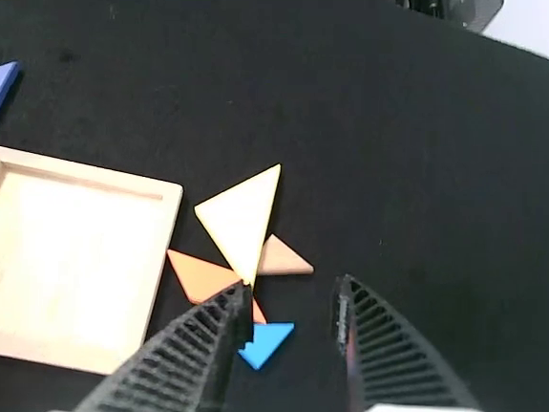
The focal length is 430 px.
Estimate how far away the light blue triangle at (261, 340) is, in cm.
24.9
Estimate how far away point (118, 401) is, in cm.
8.1
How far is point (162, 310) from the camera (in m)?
0.254
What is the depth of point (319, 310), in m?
0.271
